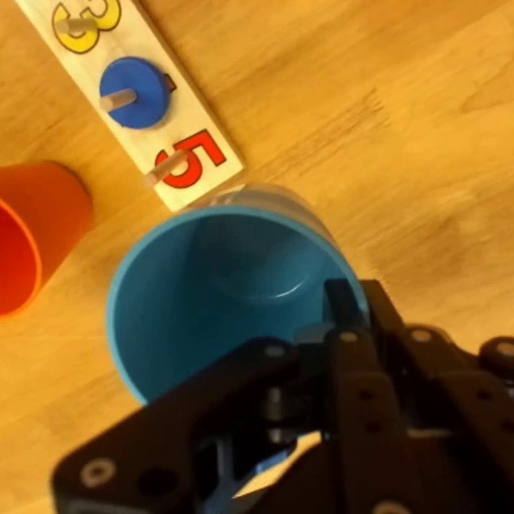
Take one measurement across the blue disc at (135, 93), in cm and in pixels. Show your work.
Physical size ≈ 3.8 cm
Edge pixels: (135, 56), (135, 129)
Apparent size = 129 − 56 = 73 px
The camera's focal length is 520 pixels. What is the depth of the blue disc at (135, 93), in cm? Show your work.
Distance from the camera = focal length × physical size ÷ apparent size = 520 × 3.8 ÷ 73 = 27.1 cm
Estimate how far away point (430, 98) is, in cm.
28.1
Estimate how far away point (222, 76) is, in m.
0.291
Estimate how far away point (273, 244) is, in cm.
22.3
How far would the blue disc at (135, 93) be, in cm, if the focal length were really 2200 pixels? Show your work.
Distance from the camera = focal length × physical size ÷ apparent size = 2200 × 3.8 ÷ 73 = 114.5 cm
